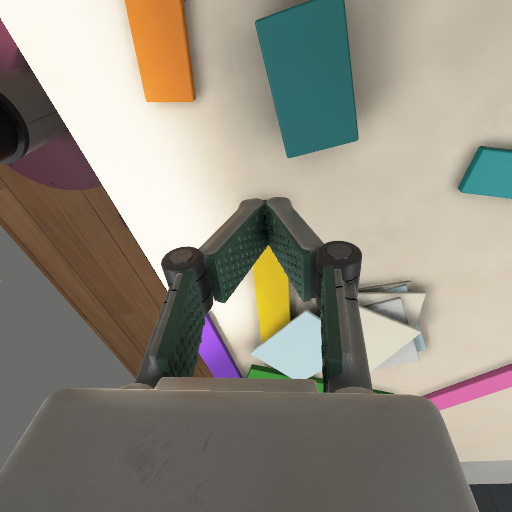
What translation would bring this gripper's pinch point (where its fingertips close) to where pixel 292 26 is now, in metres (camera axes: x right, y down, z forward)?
(0.020, -0.143, 0.062)

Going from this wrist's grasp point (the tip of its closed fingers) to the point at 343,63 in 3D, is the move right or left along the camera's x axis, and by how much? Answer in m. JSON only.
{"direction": "right", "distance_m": 0.057}

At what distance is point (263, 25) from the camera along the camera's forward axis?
22.0 cm

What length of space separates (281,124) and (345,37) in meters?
0.071

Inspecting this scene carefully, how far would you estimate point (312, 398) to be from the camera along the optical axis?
2.31 inches

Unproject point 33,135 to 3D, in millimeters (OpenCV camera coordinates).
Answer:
(-479, -259, 692)

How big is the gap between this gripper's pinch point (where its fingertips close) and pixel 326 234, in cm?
23.3

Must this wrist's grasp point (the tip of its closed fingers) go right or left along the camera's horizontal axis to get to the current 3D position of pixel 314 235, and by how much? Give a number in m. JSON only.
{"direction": "right", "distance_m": 0.018}

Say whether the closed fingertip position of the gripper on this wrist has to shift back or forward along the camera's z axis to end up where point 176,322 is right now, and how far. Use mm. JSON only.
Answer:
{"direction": "back", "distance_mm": 62}

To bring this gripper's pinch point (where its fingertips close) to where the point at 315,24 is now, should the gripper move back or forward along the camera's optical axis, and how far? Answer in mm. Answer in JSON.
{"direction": "forward", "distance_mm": 60}

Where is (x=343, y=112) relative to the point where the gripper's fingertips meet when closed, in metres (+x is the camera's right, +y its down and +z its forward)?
(0.063, -0.098, 0.092)

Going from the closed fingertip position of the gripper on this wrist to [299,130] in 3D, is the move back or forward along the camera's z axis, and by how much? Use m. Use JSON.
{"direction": "forward", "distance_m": 0.103}

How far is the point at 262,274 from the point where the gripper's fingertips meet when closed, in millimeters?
252

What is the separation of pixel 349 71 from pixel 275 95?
0.182 ft

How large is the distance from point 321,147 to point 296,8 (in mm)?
96

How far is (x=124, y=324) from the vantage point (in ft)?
5.627

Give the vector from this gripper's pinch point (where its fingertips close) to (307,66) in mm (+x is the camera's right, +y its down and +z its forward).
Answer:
(32, -123, 75)

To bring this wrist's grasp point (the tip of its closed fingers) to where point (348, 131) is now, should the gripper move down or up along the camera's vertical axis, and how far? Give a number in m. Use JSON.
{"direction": "up", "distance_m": 0.086}

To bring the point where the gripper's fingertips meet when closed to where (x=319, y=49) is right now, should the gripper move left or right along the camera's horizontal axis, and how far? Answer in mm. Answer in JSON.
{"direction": "right", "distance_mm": 40}

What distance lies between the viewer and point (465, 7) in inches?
9.65
